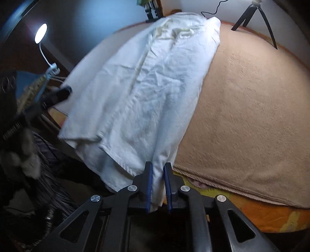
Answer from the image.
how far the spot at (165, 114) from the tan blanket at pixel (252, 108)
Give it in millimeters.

138 millimeters

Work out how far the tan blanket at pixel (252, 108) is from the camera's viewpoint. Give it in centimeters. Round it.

14 centimeters

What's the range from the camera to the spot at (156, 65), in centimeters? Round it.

19 centimeters

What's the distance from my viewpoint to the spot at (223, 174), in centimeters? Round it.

12 centimeters

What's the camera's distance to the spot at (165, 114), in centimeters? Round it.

15 centimeters

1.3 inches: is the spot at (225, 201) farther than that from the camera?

Yes

